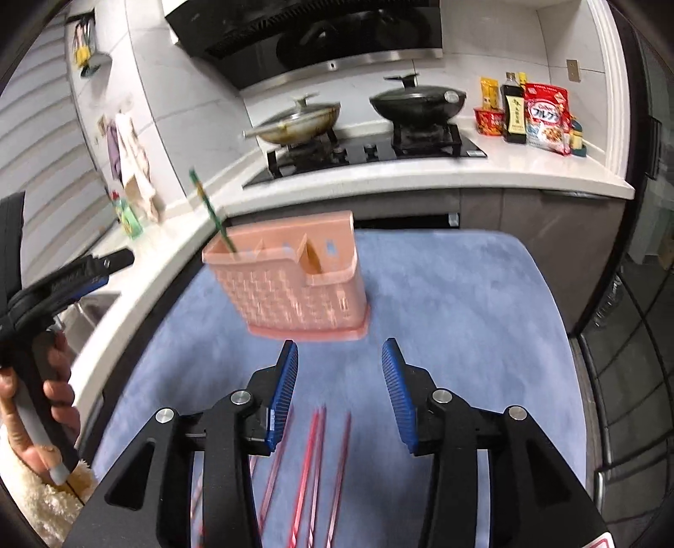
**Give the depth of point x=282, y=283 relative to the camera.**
0.287 metres

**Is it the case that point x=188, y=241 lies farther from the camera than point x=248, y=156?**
No

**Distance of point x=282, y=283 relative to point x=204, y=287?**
0.316 metres

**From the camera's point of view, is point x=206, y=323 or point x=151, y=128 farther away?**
Point x=151, y=128

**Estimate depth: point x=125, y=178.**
0.614 metres

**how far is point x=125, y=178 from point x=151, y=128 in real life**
0.196 metres

